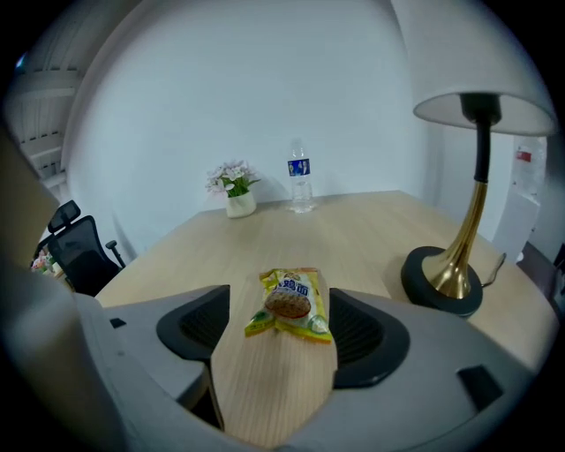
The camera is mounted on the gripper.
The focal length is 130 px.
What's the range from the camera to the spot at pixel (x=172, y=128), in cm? About 43.3 centimeters.
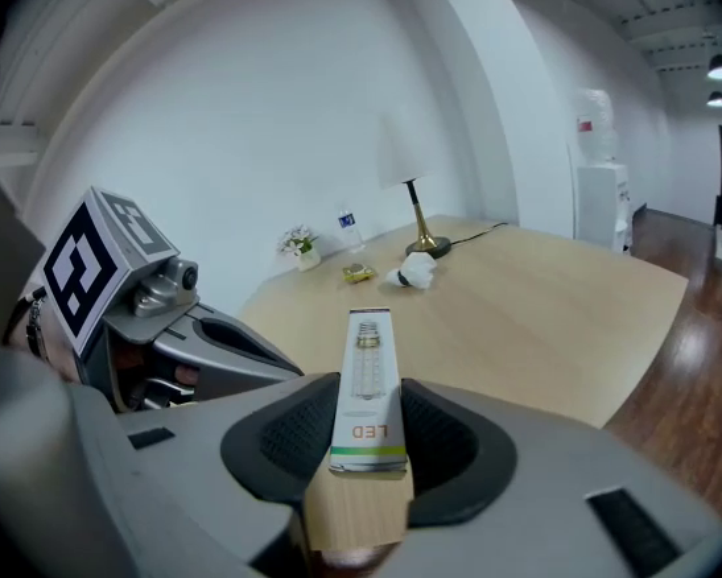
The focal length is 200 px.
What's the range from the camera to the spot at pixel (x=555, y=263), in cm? About 28.5 centimeters.
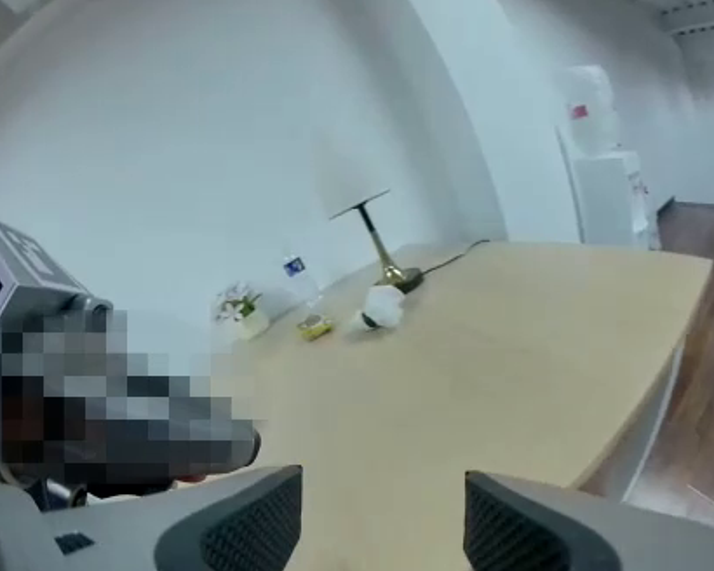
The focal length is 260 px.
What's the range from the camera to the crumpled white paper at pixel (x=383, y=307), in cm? About 43.4 centimeters.
